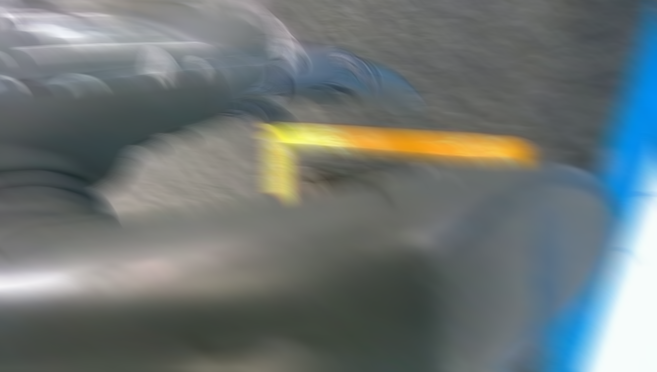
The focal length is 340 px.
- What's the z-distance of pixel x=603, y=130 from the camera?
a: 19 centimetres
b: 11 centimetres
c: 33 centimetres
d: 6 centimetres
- c: 33 centimetres
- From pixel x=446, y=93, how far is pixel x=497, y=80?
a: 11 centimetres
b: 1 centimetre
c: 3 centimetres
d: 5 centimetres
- d: 5 centimetres
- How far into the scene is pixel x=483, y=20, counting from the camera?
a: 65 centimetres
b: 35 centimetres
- b: 35 centimetres
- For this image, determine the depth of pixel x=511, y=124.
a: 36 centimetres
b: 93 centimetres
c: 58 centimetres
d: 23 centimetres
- a: 36 centimetres
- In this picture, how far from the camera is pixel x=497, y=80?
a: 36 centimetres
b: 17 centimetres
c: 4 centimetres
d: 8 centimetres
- a: 36 centimetres
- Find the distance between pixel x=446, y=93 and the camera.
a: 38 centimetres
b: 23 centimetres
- a: 38 centimetres
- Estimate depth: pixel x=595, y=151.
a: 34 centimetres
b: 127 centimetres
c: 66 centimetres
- a: 34 centimetres
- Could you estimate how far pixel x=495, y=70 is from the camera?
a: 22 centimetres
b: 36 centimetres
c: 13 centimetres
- b: 36 centimetres
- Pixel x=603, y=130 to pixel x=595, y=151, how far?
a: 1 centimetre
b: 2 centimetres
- b: 2 centimetres
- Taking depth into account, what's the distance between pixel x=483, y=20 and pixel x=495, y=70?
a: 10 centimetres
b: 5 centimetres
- b: 5 centimetres
